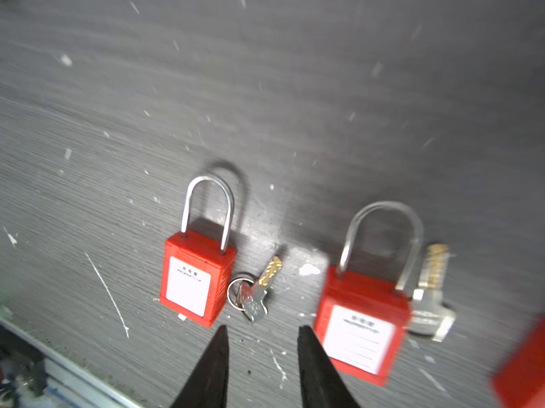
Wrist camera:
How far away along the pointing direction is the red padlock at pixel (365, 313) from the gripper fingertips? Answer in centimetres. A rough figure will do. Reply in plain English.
The approach-axis offset between the TCP and the red padlock at pixel (365, 313) is 1 centimeter.

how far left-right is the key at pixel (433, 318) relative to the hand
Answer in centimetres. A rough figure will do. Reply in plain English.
Relative to the jaws, the side-to-side position of the key at pixel (433, 318) is 9 centimeters to the right.

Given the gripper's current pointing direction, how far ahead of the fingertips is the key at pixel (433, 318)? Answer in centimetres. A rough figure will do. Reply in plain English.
Counting only the direction the gripper points, the key at pixel (433, 318) is ahead of the jaw tips by 2 centimeters.

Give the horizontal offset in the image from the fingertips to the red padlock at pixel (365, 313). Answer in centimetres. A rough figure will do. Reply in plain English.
To be in line with the red padlock at pixel (365, 313), the fingertips should slide 5 centimeters to the right.

